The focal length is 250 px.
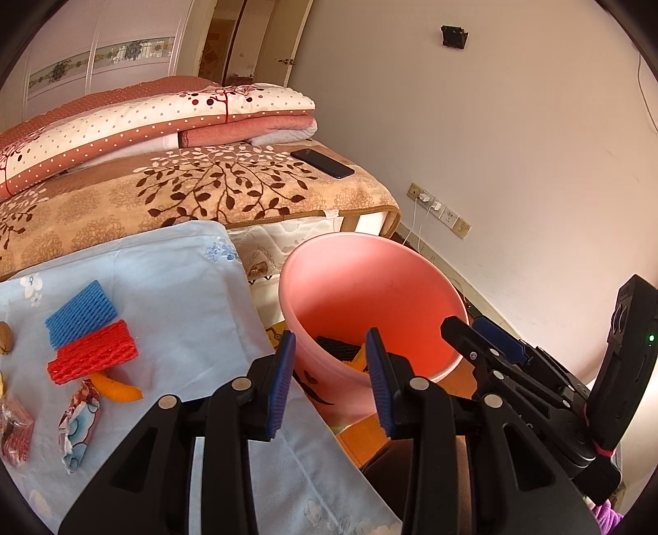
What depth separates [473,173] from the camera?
102.6 cm

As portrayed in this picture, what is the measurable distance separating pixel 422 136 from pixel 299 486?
4.848 feet

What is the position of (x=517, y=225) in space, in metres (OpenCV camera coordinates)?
(0.866, -0.213, 0.922)

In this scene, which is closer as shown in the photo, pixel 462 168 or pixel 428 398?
pixel 428 398

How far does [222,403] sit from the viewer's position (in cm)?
6.6

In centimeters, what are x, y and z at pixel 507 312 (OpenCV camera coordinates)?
(89.6, 20.5, 103.7)

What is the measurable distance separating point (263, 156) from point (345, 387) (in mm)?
506

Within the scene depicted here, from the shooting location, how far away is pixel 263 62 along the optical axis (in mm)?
2171

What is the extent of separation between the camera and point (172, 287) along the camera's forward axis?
234mm

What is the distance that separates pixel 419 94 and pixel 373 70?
43.0 cm

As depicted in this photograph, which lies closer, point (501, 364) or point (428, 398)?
point (428, 398)

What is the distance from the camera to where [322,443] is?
16.2 centimetres

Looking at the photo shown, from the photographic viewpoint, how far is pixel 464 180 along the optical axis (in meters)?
1.07

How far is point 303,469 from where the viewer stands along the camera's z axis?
0.14m

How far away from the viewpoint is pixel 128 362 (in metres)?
0.16

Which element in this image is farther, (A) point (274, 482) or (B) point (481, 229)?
(B) point (481, 229)

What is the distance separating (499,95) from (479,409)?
4.445ft

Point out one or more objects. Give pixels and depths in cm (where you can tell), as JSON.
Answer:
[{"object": "light blue cloth", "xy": [185, 296], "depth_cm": 23.2}, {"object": "orange peel", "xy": [117, 389]}, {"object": "leaf-patterned blanket", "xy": [206, 194], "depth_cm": 36.9}, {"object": "dark phone", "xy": [323, 163], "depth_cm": 55.0}, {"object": "pink bucket", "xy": [370, 247], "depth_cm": 35.1}, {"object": "red foam net", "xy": [93, 356]}]
